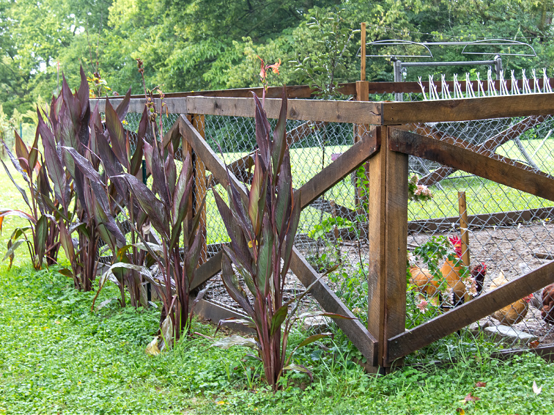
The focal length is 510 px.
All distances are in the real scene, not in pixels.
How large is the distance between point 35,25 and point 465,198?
3287cm

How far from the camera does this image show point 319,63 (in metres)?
4.45

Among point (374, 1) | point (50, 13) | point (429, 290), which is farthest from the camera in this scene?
point (50, 13)

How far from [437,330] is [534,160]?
707cm

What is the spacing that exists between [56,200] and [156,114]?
1.60 meters

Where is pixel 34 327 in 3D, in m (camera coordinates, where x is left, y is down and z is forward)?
(1.49, 0.74, 3.15)

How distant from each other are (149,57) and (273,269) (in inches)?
844

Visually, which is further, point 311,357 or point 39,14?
point 39,14

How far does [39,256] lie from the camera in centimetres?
421

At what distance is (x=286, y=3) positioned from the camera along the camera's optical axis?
65.8 feet

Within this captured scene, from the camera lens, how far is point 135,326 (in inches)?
123

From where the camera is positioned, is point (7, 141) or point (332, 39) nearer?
point (332, 39)

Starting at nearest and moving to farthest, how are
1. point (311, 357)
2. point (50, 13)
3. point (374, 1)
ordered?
point (311, 357), point (374, 1), point (50, 13)

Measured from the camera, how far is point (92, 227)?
3.65 m

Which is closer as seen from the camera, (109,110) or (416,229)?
(109,110)

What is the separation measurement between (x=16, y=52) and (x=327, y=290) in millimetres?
36010

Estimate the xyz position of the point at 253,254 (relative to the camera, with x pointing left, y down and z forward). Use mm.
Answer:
(104, 212, 2292)

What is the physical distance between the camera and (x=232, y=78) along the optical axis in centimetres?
1700

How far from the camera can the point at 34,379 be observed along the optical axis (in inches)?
98.8

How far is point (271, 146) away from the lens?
2.23 m

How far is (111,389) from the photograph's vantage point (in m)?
2.40

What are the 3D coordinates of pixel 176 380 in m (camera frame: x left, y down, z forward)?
(0.48, 0.83, 2.47)

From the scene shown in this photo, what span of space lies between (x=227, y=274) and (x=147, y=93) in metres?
1.23
